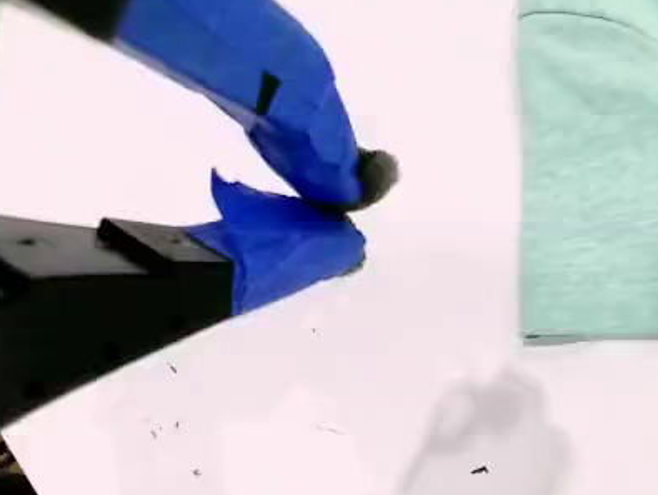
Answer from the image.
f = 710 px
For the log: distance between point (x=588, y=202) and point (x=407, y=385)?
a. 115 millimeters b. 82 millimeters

b

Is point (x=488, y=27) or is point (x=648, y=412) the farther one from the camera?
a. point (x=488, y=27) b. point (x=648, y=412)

a

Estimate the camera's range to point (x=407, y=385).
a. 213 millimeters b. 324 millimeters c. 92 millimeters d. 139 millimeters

a

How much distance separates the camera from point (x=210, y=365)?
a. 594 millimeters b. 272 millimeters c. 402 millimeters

b

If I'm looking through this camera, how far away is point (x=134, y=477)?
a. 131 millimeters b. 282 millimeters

b

